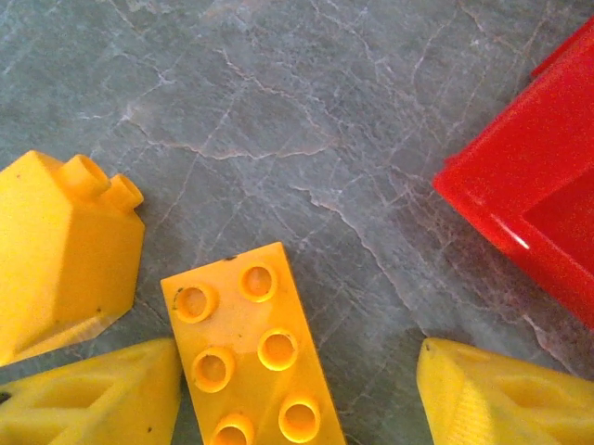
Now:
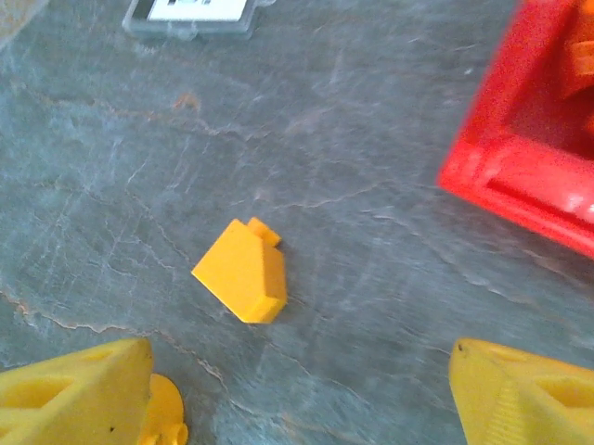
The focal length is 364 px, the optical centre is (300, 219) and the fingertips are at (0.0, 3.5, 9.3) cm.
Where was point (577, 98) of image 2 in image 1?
out of view
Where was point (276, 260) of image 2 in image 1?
[118, 241]
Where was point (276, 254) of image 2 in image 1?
[126, 228]
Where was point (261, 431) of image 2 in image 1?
out of view
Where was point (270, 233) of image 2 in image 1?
[122, 187]
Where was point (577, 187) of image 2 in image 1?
out of view
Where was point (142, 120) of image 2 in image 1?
out of view
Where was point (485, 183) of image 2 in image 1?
[518, 212]
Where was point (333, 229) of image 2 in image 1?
[238, 204]
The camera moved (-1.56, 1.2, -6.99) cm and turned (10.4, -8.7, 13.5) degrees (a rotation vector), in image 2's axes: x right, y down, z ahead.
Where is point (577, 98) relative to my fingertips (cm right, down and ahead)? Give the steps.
In image 1: out of view, so can't triangulate
Depth by eye: about 15.5 cm
Right of the camera = (x - centre x) * depth / focal length = (577 - 300) * 15.5 / 364 = 11.8 cm
Down from the camera = (y - centre y) * depth / focal length = (98 - 219) * 15.5 / 364 = -5.2 cm
Offset = (right, down, depth) - fingertips = (11.8, -5.2, 15.5) - (0.0, 3.5, 9.3) = (11.8, -8.7, 6.2) cm
If I closed now, would that point be between the fingertips? no
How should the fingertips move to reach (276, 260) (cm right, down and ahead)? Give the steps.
In image 1: (118, 241)
Lens distortion: small
Without the rotation = (118, 241) rotated by (-10.4, 8.7, -13.5) degrees = (194, 340)
Disparity in x = 194 - 276 = -82 px
Pixels from centre = 194 - 300 = -106 px
Depth = (focal length * move right - pixels from centre * move ahead) / disparity = (364 * (-1.56) - (-106) * (-6.99)) / (-82) = (-567.84 - 740.94) / (-82) = -1308.78 / (-82) = 16.0 cm
Right of the camera = (x - centre x) * depth / focal length = (276 - 300) * 16.0 / 364 = -1.1 cm
Down from the camera = (y - centre y) * depth / focal length = (260 - 219) * 16.0 / 364 = 1.8 cm
Offset = (right, down, depth) - fingertips = (-1.1, 1.8, 16.0) - (0.0, 3.5, 9.3) = (-1.1, -1.7, 6.7) cm
If I closed now, would that point be between the fingertips? no
